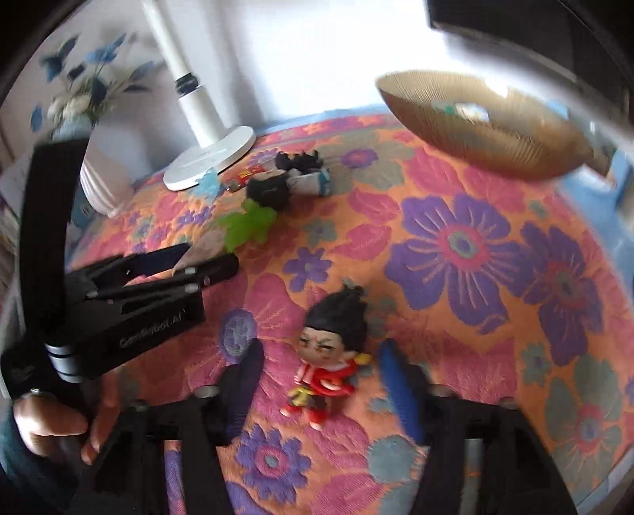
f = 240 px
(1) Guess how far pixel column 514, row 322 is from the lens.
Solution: 0.110 m
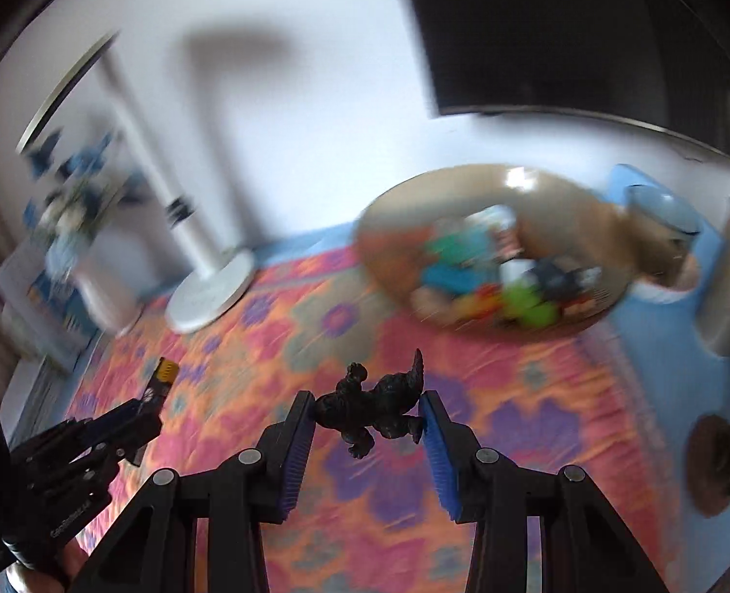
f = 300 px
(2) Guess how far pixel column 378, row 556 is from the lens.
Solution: 0.132 m
